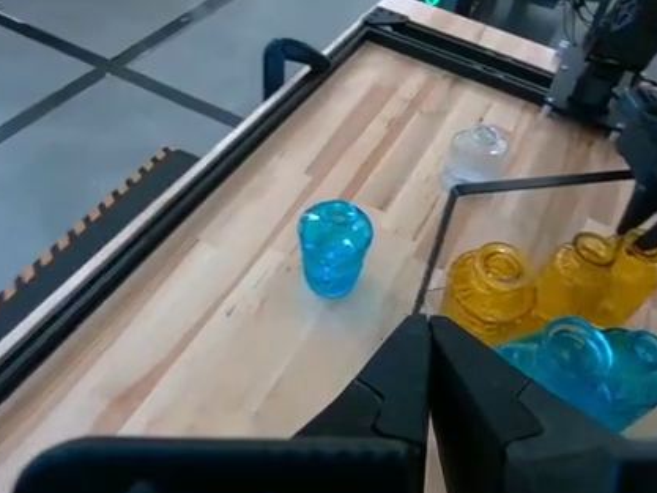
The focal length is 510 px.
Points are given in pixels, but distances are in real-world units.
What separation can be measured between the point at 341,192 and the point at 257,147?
126mm

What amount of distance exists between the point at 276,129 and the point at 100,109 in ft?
5.36

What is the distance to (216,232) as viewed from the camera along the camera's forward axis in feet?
1.86

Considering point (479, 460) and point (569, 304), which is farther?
point (569, 304)

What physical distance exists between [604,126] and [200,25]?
2216 millimetres

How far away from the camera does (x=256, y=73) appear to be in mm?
2280

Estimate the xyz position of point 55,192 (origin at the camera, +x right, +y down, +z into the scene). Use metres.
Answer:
(-0.882, -0.175, 1.767)

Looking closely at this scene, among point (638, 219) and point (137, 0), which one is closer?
point (638, 219)

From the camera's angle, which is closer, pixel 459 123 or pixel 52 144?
pixel 459 123

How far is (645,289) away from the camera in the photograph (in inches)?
15.97

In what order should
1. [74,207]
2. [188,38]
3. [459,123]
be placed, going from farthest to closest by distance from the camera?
1. [188,38]
2. [74,207]
3. [459,123]

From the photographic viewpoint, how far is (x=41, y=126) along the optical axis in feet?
6.45

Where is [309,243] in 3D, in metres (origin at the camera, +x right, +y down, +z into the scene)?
(-0.016, -0.003, 0.470)

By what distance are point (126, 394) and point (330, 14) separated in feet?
8.48

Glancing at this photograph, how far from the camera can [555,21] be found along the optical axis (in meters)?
2.57

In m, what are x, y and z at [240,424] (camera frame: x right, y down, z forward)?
(-0.073, 0.150, 0.440)

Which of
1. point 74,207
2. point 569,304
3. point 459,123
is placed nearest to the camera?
point 569,304

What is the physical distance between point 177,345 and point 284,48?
455mm

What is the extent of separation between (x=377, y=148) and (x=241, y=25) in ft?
7.00

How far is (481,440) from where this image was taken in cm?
6.4

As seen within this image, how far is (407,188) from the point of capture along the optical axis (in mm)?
629

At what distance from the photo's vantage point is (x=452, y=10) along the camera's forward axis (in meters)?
1.87

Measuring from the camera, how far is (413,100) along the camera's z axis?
74.4cm
